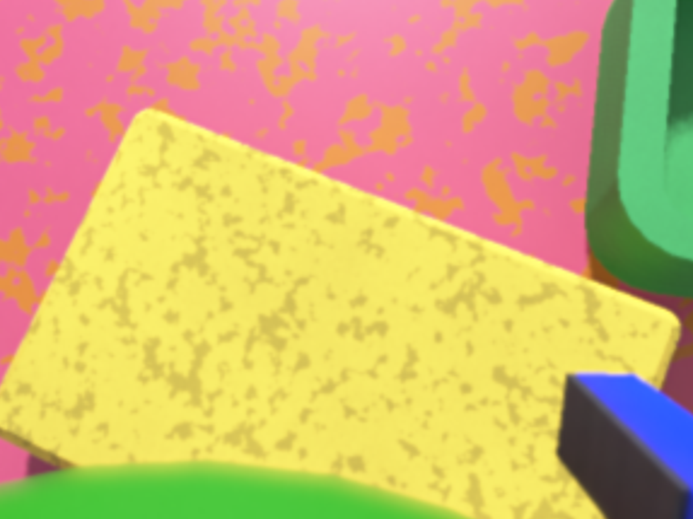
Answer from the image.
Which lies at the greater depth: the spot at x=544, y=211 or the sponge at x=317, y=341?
the spot at x=544, y=211
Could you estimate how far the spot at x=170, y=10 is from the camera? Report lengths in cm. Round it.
approx. 23 centimetres
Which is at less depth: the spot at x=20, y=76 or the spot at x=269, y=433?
the spot at x=269, y=433
